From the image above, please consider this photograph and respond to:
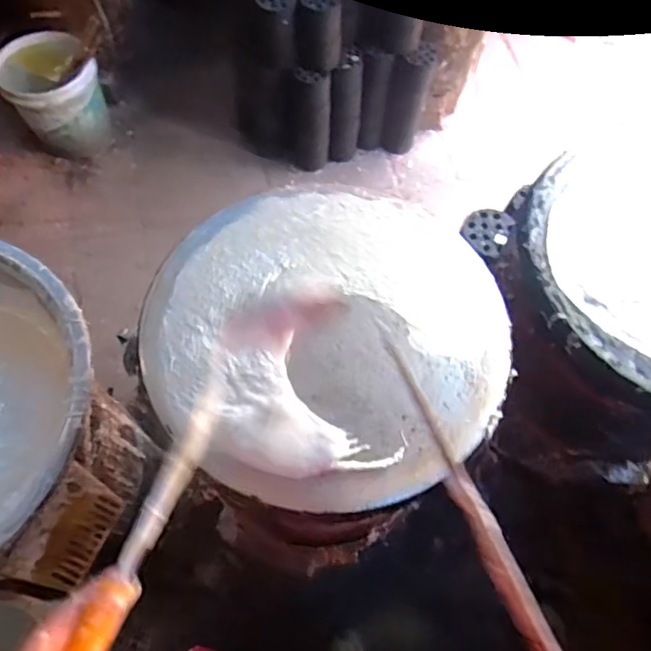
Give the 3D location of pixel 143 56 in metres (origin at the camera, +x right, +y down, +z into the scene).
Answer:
(-0.691, -1.023, 2.122)

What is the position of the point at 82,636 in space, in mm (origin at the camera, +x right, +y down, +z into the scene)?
(-134, 172, 308)

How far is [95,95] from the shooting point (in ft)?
5.446

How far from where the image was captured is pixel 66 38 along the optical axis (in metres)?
1.635

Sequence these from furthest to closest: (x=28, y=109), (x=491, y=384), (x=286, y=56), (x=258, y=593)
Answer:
(x=28, y=109), (x=286, y=56), (x=258, y=593), (x=491, y=384)

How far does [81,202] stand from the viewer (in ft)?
5.702

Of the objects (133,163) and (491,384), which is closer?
(491,384)

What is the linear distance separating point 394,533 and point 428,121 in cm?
125.8

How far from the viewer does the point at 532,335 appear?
0.648m

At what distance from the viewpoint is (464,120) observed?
1851mm

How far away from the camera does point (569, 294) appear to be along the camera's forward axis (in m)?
0.597

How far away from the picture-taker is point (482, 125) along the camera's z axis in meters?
1.842

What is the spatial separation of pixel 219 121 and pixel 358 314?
1352 mm

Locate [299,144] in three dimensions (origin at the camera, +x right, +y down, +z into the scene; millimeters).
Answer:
(-79, -550, 1696)

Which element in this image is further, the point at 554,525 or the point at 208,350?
the point at 554,525

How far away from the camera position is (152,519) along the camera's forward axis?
33.8cm

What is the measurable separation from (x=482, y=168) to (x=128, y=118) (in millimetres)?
1148

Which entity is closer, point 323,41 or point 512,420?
point 512,420

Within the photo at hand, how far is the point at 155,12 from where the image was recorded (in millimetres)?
2081

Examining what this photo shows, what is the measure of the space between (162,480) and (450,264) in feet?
1.326

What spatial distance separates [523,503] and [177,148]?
1431mm

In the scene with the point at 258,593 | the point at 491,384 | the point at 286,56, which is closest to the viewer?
the point at 491,384

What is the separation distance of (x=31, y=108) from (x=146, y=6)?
77.6 cm
